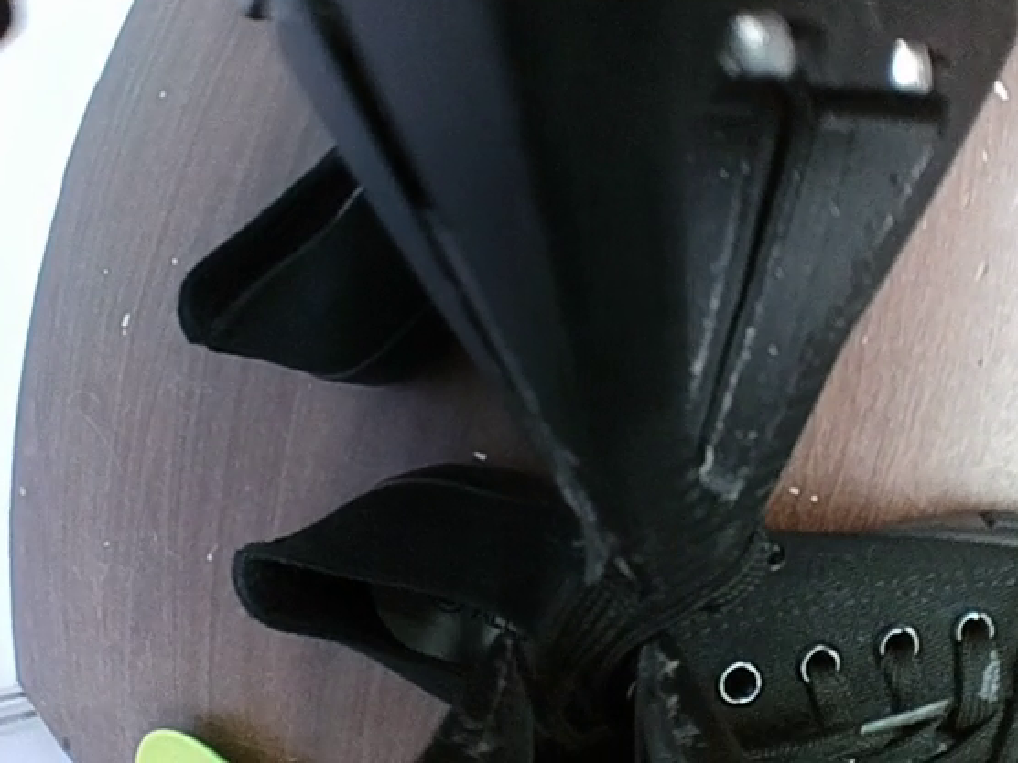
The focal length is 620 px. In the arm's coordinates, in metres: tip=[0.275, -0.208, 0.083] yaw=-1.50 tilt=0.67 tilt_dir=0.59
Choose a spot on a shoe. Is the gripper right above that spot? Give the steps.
Shoe: pixel (976, 639)
Spot straight below the gripper: (582, 661)
Offset right in the image ≈ 0.072 m
Offset up in the image ≈ -0.005 m (measured in the arm's xy plane; from this camera angle, the point appears above the landing spot)
Image right, in the arm's axes = (cos(yaw), sin(yaw)) = (cos(-1.50), sin(-1.50)) = (0.071, -0.997)
Image up, in the arm's axes = (-sin(yaw), cos(yaw)) = (0.997, 0.071)
Move = offset right * image right + offset up * image up = 0.072 * (0.071, -0.997) + (-0.005) * (0.997, 0.071) = (0.000, -0.072) m
New position = tip + move = (0.275, -0.208) + (0.000, -0.072) = (0.275, -0.280) m
Length of the move = sqrt(0.000^2 + (-0.072)^2) = 0.072 m
Lined up (within 0.02 m)? 0.072 >= 0.02, so no
